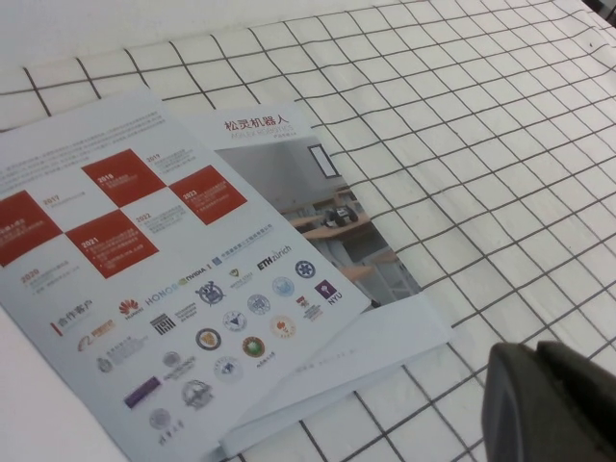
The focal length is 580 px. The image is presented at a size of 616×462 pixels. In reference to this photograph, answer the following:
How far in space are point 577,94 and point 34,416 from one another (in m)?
0.718

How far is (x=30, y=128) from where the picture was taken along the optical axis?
475 mm

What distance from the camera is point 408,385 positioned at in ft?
1.437

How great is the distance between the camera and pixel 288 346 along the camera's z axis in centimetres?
41.7

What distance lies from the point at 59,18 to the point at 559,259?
51.0 cm

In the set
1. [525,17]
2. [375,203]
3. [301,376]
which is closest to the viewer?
[301,376]

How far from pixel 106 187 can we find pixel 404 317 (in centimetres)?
25.7

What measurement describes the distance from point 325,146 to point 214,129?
0.361ft

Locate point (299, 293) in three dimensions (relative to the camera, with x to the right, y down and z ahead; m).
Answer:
(-0.004, 0.043, 0.449)

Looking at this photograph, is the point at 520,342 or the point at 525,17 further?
the point at 525,17

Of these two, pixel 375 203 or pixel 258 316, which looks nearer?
pixel 258 316

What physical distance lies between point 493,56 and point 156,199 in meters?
0.510

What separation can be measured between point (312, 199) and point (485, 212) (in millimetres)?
181

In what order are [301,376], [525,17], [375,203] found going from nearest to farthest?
[301,376] < [375,203] < [525,17]

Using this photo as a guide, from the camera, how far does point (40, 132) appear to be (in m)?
0.476

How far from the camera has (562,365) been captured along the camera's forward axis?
9.9cm

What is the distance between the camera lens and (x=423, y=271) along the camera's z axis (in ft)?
1.665

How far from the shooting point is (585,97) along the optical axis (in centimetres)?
75.9

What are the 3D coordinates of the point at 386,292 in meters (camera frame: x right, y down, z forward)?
(0.067, 0.045, 0.476)

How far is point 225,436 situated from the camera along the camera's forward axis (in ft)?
1.212

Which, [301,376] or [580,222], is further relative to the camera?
[580,222]

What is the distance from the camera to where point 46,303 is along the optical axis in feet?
1.271

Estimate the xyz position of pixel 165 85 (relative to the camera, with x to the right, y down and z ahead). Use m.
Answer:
(-0.135, -0.148, 0.566)
